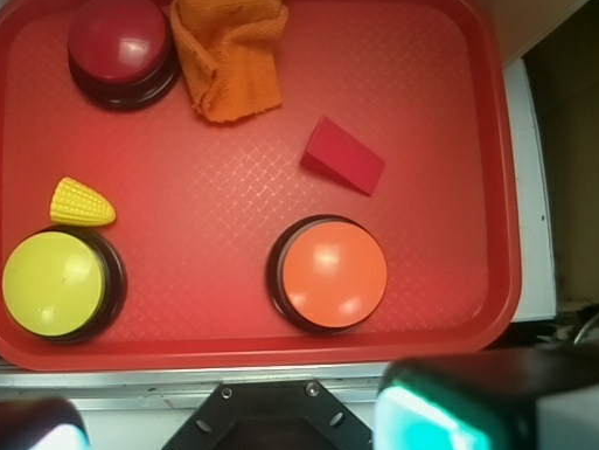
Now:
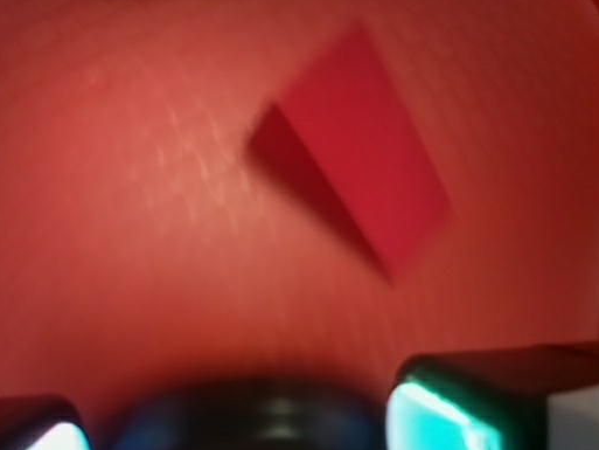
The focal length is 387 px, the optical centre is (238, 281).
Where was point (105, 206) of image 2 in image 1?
[263, 215]
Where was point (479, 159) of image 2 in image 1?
[408, 153]
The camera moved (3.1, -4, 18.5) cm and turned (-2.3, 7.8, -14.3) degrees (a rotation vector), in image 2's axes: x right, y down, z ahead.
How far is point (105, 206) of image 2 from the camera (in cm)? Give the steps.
In image 1: (263, 215)
Lens distortion: small
With the camera's turn undone = (263, 215) rotated by (2.3, -7.8, 14.3) degrees = (228, 201)
Disparity in x = 228 - 105 = 123 px
Pixels from centre = 228 - 238 = -10 px
Depth = (focal length * move right - pixels from centre * move ahead) / disparity = (387 * 3.1 - (-10) * 18.5) / 123 = (1199.7 - (-185)) / 123 = 1384.7 / 123 = 11.3 cm
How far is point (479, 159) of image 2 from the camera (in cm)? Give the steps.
In image 1: (408, 153)
Lens distortion: too large to triangulate
Estimated depth: about 13.2 cm
